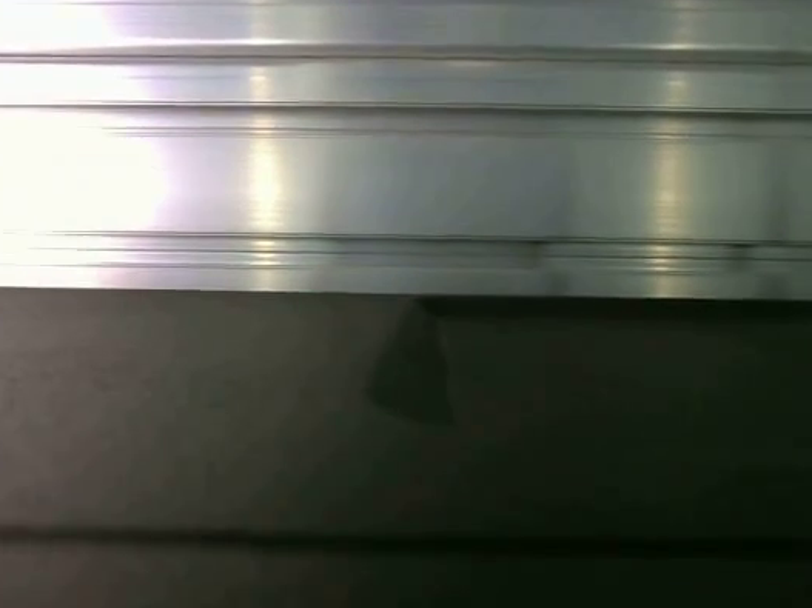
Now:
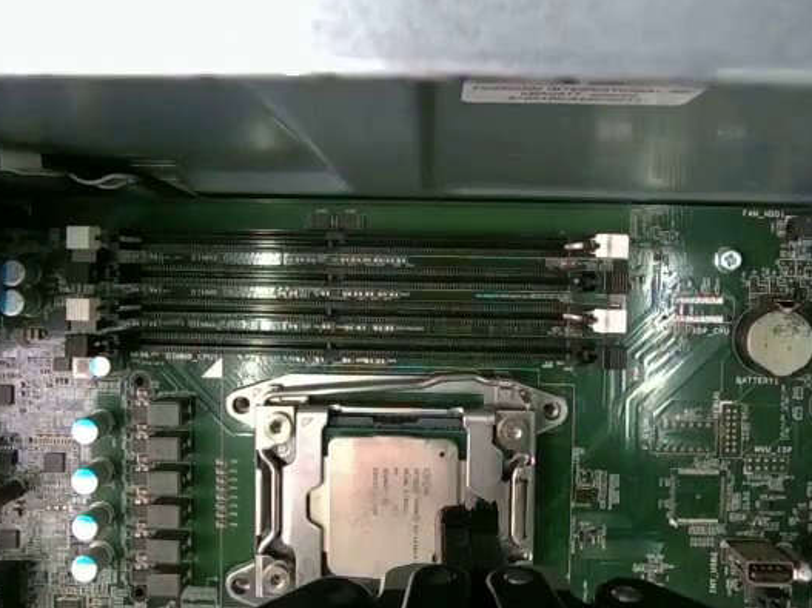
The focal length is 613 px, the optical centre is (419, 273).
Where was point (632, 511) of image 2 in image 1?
out of view
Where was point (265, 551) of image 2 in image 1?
out of view
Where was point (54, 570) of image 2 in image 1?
out of view
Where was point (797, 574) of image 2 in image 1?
out of view
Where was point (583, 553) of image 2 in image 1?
out of view
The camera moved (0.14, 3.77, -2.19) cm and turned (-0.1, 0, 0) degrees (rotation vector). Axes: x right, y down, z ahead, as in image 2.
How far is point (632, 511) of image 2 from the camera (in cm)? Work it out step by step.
Match in image 1: out of view, so can't triangulate
Depth: about 18.5 cm
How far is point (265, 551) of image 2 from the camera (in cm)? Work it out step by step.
Match in image 1: out of view, so can't triangulate
Depth: about 18.2 cm
